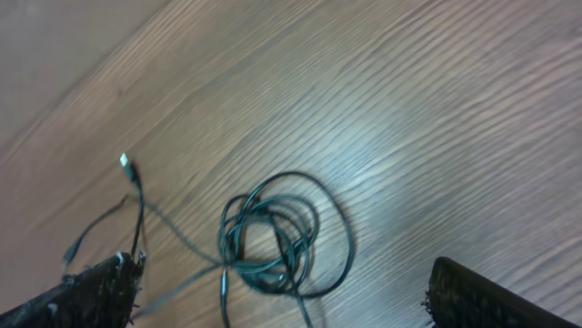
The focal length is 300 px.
### If you stretched a string from the point at x=377, y=256 straight to the point at x=37, y=54, how long would it be in mm? A rough figure will do.
Estimated: 536 mm.

### Is the point at x=485, y=149 nearer than 700 mm to the camera or not? Reply YES or NO.
YES

### Quick one: depth of the point at x=350, y=215 in mm? A rough figure will do.
Depth: 338 mm.

